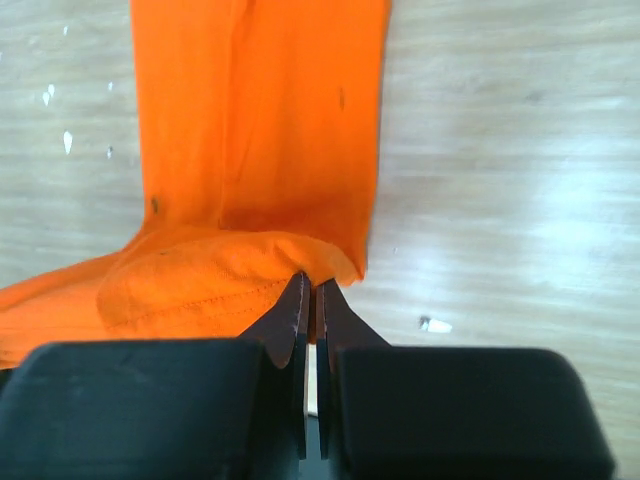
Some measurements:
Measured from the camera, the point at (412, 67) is 241 mm away.
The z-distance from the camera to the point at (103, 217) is 350 mm.
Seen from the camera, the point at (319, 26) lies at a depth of 246 mm.
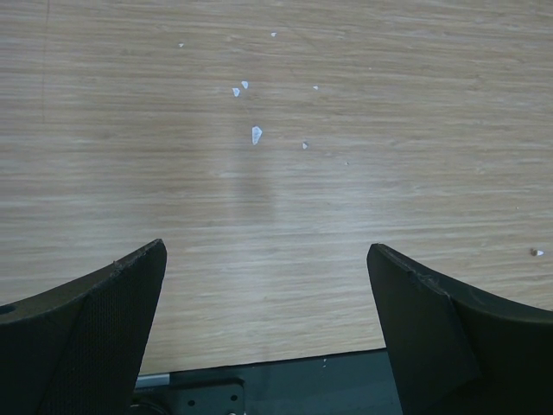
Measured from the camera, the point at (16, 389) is 64 mm away.
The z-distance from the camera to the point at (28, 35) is 266 mm.
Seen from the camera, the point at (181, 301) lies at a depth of 314 mm.
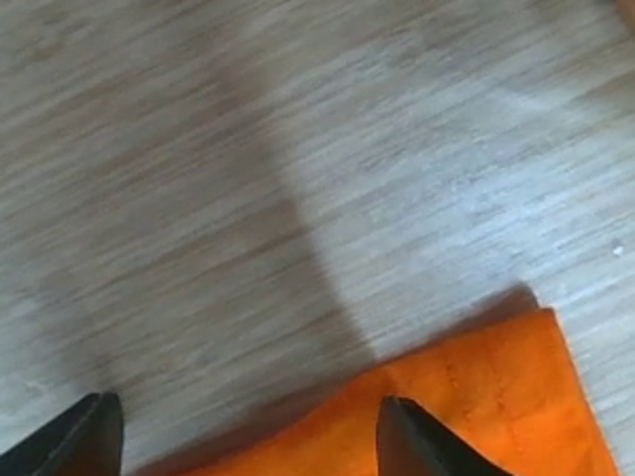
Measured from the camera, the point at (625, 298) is 155 mm away.
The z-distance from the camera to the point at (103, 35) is 130 mm.
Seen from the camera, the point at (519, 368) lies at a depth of 153 mm.
